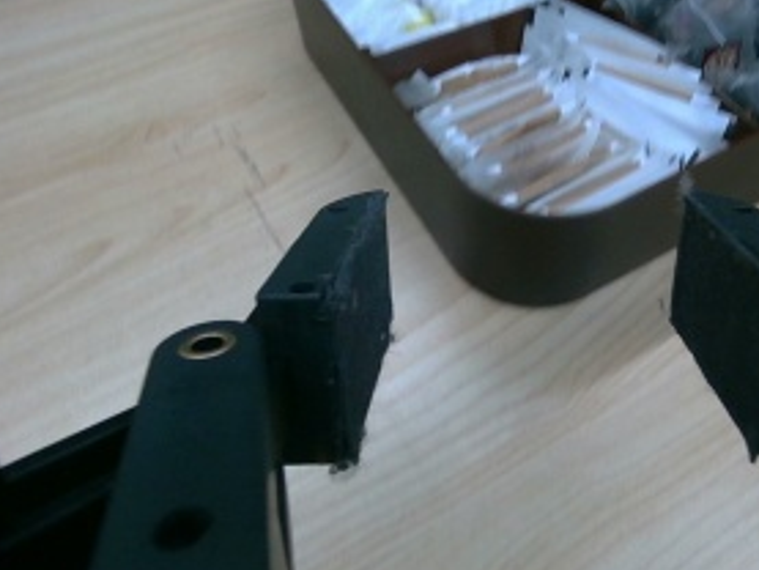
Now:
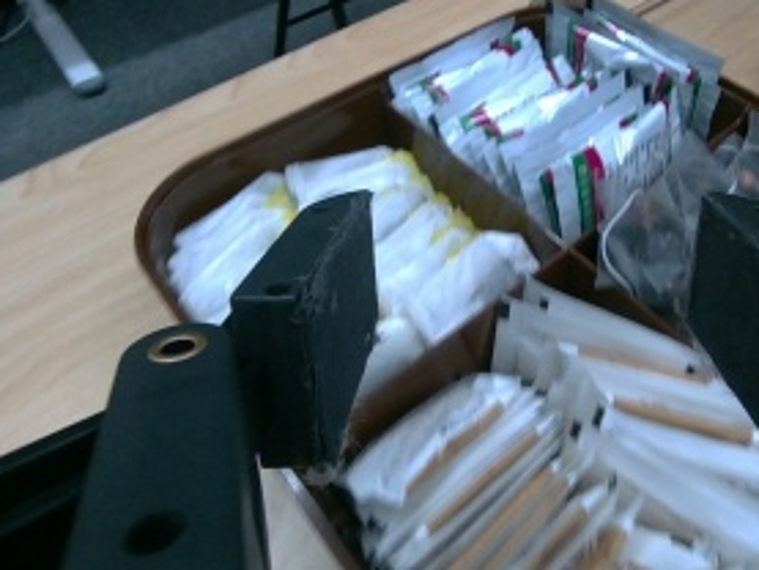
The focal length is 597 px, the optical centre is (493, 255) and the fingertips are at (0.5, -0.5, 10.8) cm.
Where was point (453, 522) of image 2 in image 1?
[469, 106]
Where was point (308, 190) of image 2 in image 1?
out of view
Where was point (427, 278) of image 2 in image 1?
[479, 3]
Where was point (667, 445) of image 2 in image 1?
[630, 90]
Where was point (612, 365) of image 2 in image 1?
[603, 49]
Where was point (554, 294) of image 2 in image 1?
[570, 5]
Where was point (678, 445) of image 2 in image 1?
[638, 92]
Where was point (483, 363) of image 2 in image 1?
[512, 50]
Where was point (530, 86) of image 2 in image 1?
out of view
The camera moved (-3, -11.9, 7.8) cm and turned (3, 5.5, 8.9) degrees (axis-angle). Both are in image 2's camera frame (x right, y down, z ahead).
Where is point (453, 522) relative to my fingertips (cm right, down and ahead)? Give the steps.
In image 1: (469, 106)
Lens distortion: small
Corrected for the turn = (469, 106) rotated by (-3, -5.5, -8.9) degrees = (392, 147)
Shift in y = 147 - 522 = -375 px
Pixels from centre = 147 - 255 = -108 px
Depth = (focal length · move down - pixels from centre · move ahead) / shift = (597 · (-11.9) - (-108) · 7.8) / (-375) = (-7104.3 - (-842.4)) / (-375) = -6261.9 / (-375) = 16.7 cm
Right of the camera = (x - centre x) · depth / focal length = (453 - 493) · 16.7 / 597 = -1.1 cm
Down from the camera = (y - centre y) · depth / focal length = (522 - 255) · 16.7 / 597 = 7.5 cm
Offset = (right, down, depth) - fingertips = (-1.1, 7.5, 16.7) - (0.5, -0.5, 10.8) = (-1.6, 8.0, 5.9) cm
Between the fingers? no
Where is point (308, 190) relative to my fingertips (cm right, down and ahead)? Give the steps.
In image 1: out of view, so can't triangulate
Estimated depth ≈ 27.1 cm
Right of the camera = (x - centre x) · depth / focal length = (308 - 493) · 27.1 / 597 = -8.4 cm
Down from the camera = (y - centre y) · depth / focal length = (190 - 255) · 27.1 / 597 = -3.0 cm
Offset = (right, down, depth) - fingertips = (-8.4, -3.0, 27.1) - (0.5, -0.5, 10.8) = (-8.9, -2.5, 16.3) cm
Between the fingers? no
